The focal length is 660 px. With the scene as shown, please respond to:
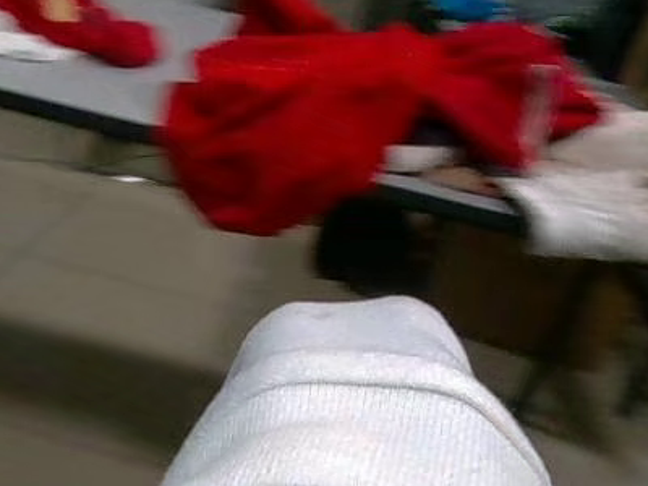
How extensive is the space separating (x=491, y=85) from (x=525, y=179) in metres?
0.104

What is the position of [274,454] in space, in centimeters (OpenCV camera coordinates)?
(-0.6, 2.4, 7.4)

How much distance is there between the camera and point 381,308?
0.143 m

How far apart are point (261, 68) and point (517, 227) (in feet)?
0.932

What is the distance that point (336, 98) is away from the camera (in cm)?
61.0

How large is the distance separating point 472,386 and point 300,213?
1.774 feet

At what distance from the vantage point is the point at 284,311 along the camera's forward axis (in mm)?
147

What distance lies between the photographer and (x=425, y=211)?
2.060ft

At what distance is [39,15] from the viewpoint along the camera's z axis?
0.794 metres

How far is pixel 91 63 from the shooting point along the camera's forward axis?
751mm

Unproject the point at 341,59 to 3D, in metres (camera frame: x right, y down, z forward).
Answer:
(0.015, -0.174, 0.632)

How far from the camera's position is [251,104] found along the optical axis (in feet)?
1.965

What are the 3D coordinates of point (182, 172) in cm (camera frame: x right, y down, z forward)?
(-13.4, -6.6, 61.4)

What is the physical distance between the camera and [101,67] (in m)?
0.746

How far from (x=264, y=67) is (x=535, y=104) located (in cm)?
27.0

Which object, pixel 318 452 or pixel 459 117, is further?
pixel 459 117

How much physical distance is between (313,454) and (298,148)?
0.535 meters

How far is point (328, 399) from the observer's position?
0.285ft

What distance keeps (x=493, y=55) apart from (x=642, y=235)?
235mm
